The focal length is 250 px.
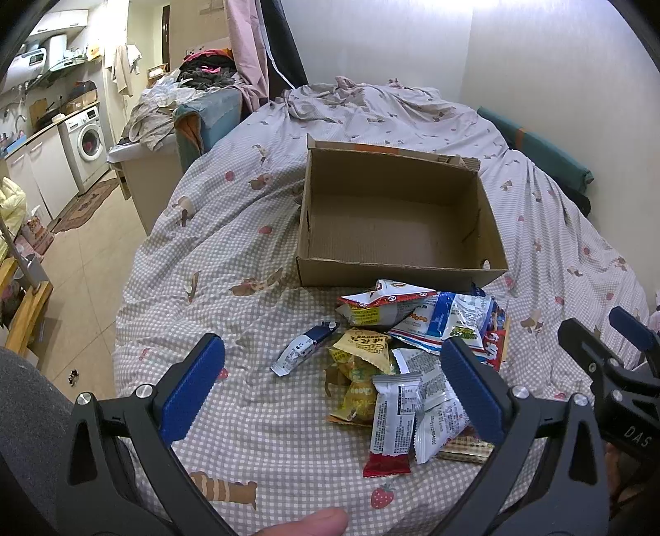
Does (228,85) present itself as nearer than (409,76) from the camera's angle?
Yes

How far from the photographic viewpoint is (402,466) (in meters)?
0.18

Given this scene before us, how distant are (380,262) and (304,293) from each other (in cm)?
12.8

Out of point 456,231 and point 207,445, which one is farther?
point 456,231

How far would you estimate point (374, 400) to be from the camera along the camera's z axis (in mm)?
209

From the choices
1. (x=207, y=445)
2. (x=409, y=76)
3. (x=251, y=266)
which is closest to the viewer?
(x=207, y=445)

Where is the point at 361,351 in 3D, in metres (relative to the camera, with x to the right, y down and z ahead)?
(0.027, 0.078, 0.219)

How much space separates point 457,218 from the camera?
1.419 ft

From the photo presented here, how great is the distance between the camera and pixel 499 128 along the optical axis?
1.11 m

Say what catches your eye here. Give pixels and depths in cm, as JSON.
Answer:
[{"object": "cardboard box", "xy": [396, 214], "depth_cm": 43.3}, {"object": "snack packets", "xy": [397, 405], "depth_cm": 19.6}, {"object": "bed", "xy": [248, 214], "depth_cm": 43.1}]

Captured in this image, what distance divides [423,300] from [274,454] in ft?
0.72

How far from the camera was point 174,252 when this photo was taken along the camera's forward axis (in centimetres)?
35.7

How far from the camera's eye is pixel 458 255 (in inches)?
16.00

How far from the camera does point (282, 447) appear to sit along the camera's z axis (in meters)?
0.20

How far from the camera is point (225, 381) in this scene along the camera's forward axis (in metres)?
0.24

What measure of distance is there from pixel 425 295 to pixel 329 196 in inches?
10.56

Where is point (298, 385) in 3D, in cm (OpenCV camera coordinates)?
(-3.5, 12.9, 24.8)

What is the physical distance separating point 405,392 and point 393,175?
32.4 cm
